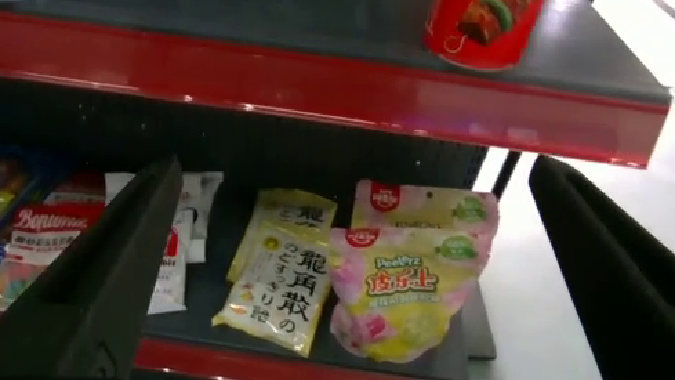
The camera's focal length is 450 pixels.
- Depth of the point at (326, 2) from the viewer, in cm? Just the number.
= 35.2
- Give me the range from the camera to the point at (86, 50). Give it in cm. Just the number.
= 28.6
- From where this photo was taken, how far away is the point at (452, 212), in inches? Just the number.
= 21.0
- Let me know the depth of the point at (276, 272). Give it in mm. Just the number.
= 640
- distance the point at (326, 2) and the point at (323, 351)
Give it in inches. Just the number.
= 16.8
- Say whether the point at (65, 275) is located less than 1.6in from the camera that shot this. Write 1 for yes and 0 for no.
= 0
